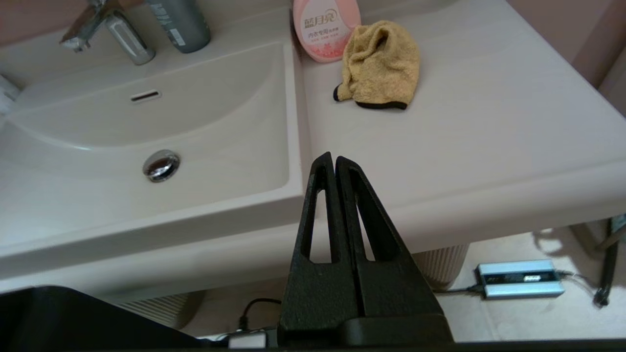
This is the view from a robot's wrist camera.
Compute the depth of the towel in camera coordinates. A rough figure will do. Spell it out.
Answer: Four hundred sixty-one millimetres.
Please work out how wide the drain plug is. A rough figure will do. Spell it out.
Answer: Sixty-seven millimetres.
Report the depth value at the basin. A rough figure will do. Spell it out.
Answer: Six hundred eleven millimetres.
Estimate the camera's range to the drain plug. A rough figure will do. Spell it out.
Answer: Five hundred ninety-one millimetres.
